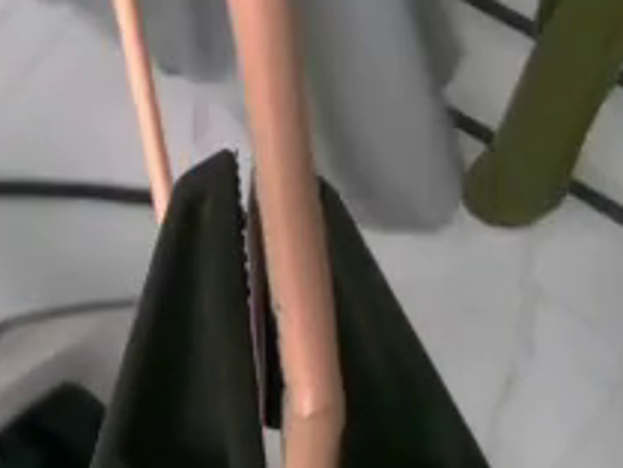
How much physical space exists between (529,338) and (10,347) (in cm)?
58.9

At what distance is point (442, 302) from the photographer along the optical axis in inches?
46.26

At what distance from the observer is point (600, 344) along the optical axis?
3.768ft

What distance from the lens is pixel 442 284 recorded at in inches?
46.35

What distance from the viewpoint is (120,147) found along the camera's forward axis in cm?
122.3

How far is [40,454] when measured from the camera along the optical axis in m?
0.92

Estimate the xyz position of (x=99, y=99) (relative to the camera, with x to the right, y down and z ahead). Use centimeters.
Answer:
(-27.8, -17.7, 124.2)

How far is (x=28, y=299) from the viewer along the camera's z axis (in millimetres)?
1172

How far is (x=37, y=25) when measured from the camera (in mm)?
1275

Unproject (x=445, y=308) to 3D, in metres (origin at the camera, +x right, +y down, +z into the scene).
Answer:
(0.152, 0.086, 1.173)

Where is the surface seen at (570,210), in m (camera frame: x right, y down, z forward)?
(0.294, -0.029, 1.175)

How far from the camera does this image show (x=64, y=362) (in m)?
0.91

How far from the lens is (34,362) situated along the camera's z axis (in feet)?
2.97
